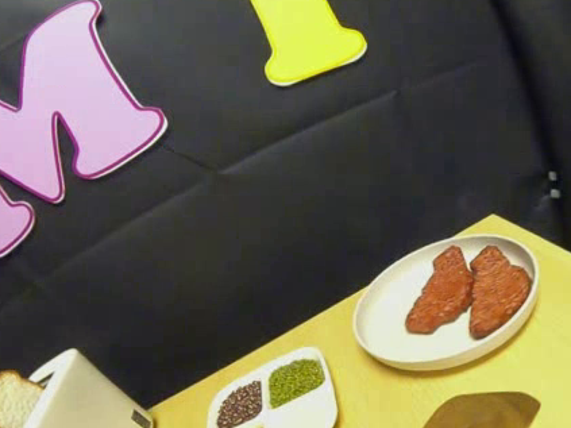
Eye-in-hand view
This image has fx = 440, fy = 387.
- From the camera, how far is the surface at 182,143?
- 0.601 metres
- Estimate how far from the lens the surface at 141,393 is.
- 0.642 metres
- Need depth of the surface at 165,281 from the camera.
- 0.623 metres
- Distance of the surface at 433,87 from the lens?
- 0.651 metres
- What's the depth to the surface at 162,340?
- 0.635 metres
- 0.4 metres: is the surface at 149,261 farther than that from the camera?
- yep
